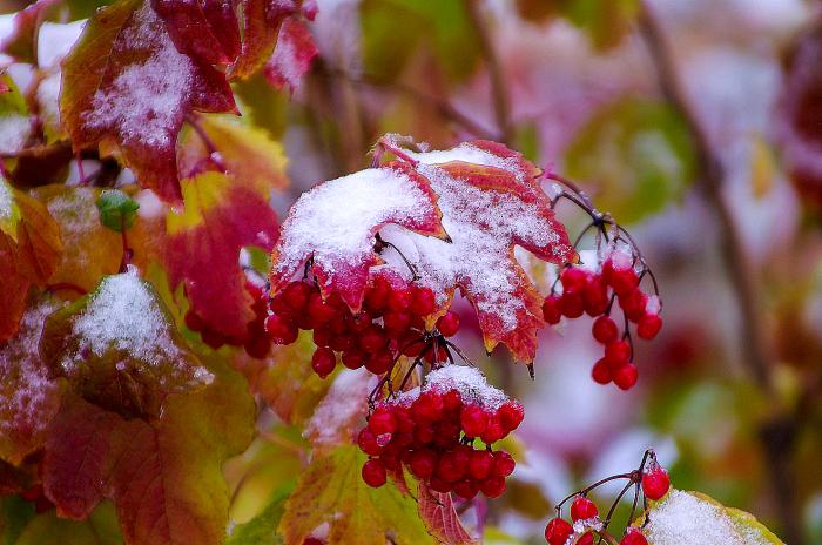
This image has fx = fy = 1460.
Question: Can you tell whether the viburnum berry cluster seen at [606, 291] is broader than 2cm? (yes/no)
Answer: Yes.

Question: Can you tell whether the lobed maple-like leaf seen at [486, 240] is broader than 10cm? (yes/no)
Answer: No.

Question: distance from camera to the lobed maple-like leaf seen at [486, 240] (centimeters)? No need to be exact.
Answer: 44cm.

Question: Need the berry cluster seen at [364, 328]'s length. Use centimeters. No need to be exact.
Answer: 6cm.

